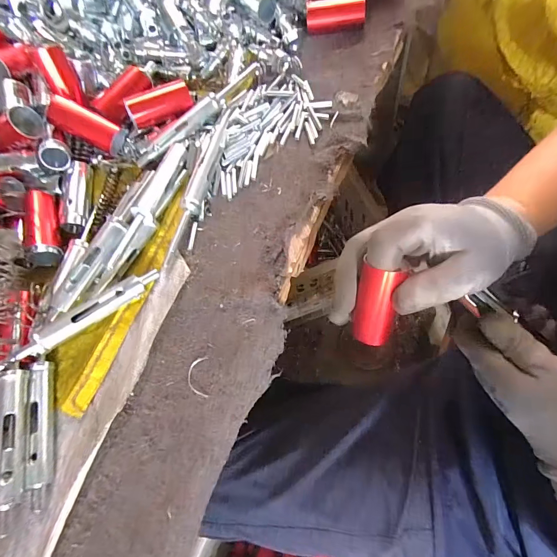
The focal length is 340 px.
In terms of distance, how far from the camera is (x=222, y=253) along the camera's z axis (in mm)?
294

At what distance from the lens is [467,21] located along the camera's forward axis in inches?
19.65

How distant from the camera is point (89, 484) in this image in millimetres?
238

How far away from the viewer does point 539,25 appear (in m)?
0.399

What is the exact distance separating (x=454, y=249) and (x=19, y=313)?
1.056 ft

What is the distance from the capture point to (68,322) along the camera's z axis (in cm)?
26.0

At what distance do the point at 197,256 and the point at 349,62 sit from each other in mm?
263

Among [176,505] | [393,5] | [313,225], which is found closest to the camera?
[176,505]

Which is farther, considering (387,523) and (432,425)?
(432,425)

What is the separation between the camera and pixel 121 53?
36.6cm

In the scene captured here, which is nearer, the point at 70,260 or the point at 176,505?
the point at 176,505

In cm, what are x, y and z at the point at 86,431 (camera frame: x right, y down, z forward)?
(-14.4, 11.4, 25.2)

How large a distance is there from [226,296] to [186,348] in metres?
0.052

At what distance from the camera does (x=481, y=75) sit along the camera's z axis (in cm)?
49.9

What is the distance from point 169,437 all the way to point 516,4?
23.26 inches

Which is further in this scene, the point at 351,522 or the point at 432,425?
the point at 432,425

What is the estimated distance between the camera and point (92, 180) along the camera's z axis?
0.345 meters

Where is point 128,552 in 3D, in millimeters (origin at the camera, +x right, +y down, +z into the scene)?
(-98, 179, 220)

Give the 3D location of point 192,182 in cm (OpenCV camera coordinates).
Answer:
(-7.8, -8.7, 30.5)

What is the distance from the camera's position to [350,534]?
31.4 cm

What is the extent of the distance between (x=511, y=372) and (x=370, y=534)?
0.201 m

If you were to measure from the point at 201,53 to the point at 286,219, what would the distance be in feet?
0.752

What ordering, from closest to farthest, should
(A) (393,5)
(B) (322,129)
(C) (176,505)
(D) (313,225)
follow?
(C) (176,505) → (D) (313,225) → (B) (322,129) → (A) (393,5)
